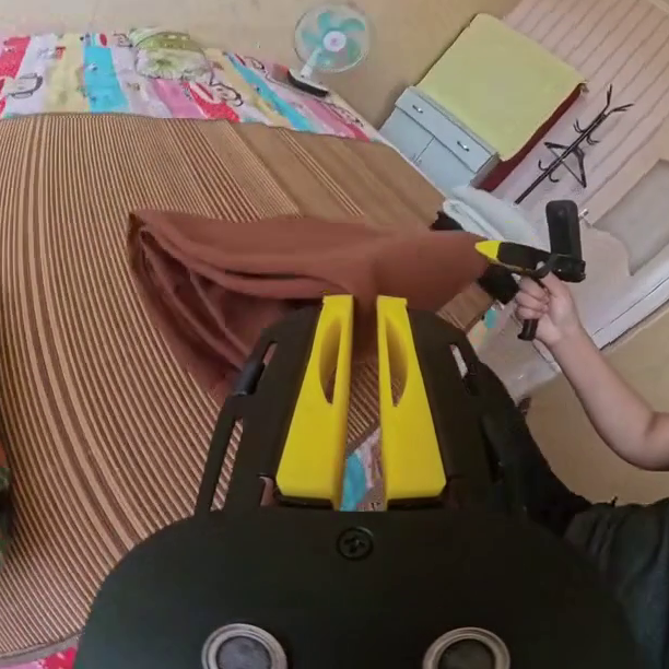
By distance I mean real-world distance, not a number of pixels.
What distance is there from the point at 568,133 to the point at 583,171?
12.79 inches

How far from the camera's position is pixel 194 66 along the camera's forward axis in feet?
2.713

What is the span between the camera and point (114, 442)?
0.962 feet

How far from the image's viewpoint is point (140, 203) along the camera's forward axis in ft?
1.551

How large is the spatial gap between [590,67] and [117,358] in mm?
3259

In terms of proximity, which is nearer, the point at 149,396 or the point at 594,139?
the point at 149,396

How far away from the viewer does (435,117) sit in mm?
1945

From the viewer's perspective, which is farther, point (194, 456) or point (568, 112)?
point (568, 112)

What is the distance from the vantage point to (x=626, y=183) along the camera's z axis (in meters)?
1.519

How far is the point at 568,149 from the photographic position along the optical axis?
1660 millimetres

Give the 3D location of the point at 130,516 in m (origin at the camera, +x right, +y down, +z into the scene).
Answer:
(-0.219, 0.195, 0.258)

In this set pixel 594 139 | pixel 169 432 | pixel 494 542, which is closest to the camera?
pixel 494 542

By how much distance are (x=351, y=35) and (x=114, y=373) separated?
1.739 metres

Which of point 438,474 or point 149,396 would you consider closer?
point 438,474

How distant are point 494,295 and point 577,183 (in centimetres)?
190.5

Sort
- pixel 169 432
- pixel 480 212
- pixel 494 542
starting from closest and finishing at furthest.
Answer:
1. pixel 494 542
2. pixel 169 432
3. pixel 480 212

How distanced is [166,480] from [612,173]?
302.6 centimetres

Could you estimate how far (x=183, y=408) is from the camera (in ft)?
1.162

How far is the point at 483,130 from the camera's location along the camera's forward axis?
1872mm

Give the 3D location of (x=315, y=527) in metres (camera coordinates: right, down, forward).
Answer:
(-0.004, 0.037, 0.053)

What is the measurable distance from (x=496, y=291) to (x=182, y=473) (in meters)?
1.024

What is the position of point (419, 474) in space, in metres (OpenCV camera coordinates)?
(0.019, 0.033, 0.066)

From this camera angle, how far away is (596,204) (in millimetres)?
1754
